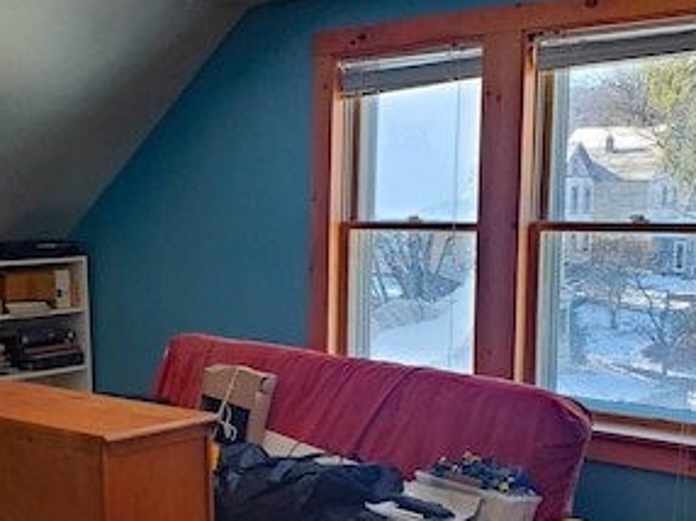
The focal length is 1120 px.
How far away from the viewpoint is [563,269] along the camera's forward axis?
3940 millimetres

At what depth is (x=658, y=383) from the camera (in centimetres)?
374

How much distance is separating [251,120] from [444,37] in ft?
3.22

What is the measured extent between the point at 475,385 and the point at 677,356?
0.67 metres

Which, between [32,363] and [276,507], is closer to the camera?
[276,507]

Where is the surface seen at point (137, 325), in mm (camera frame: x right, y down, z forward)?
(-994, 303, 5221)

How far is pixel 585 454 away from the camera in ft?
11.6

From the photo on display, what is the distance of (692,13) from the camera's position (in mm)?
3567

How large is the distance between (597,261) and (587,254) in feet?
0.14

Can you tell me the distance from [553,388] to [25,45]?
230 centimetres

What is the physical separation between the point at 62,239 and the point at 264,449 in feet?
7.05

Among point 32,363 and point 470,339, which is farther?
point 32,363

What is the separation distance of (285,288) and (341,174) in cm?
53

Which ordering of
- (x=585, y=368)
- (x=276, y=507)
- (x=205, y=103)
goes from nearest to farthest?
(x=276, y=507) → (x=585, y=368) → (x=205, y=103)

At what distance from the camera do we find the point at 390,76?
14.1 ft

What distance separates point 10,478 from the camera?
10.4ft

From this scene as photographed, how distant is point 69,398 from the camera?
3488mm

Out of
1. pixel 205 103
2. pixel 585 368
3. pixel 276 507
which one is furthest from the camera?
pixel 205 103

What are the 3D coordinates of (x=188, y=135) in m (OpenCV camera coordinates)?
(-0.71, -0.55, 4.96)

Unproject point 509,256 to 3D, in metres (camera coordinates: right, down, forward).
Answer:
(0.55, -0.01, 3.96)

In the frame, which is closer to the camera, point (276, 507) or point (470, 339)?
point (276, 507)

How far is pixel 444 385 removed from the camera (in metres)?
3.62

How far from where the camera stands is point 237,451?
3.59 metres
